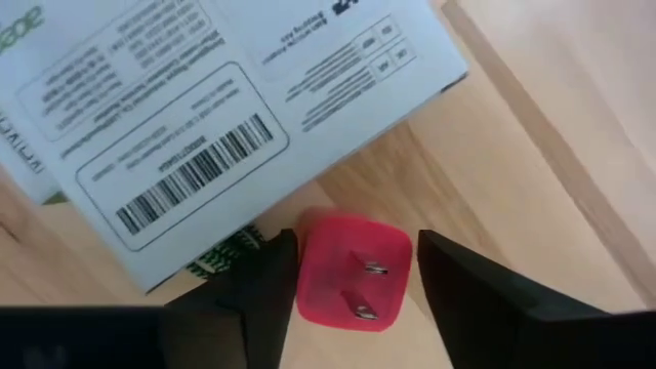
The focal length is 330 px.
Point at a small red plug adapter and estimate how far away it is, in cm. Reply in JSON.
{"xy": [356, 250], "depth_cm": 10.0}
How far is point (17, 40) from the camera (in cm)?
6.2
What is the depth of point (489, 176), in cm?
14.9
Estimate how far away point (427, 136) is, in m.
0.143
